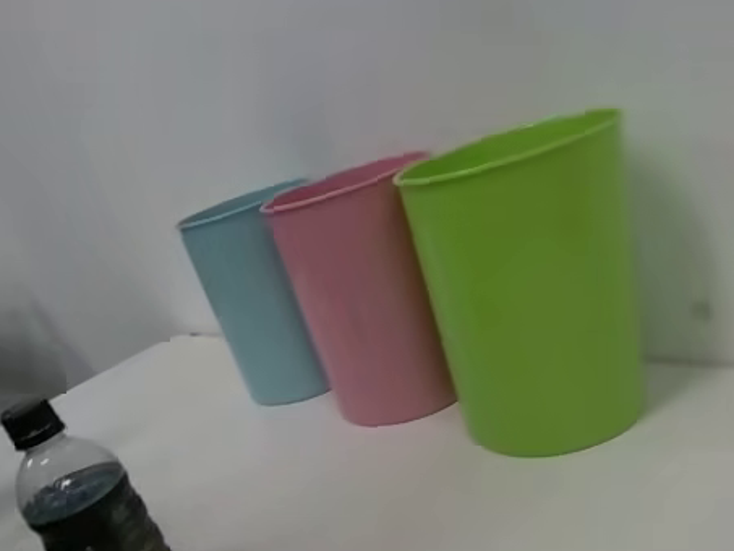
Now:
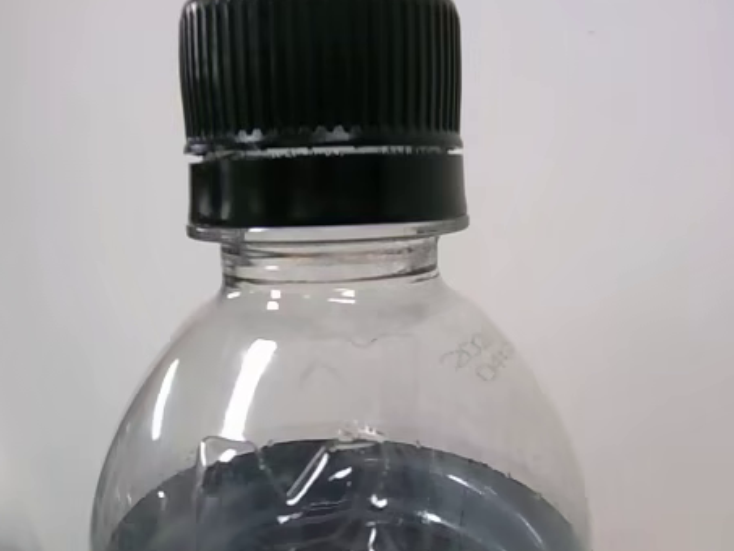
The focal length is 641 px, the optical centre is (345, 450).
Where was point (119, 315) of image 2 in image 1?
[35, 2]
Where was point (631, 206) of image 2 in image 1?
out of view
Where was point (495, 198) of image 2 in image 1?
out of view
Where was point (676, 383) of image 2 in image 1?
out of view
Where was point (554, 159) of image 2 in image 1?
out of view
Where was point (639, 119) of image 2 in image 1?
out of view
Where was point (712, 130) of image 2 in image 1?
out of view
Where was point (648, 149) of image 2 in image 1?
out of view
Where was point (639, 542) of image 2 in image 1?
[440, 62]
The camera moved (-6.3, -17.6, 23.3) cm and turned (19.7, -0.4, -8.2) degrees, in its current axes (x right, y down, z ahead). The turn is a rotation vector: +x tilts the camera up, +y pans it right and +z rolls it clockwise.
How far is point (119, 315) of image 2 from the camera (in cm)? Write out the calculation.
Match in image 1: (35, 2)
Lens distortion: too large to triangulate
Depth ≈ 84.7 cm
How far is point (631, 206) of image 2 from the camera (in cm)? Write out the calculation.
Match in image 1: out of view, so can't triangulate
Depth ≈ 35.1 cm
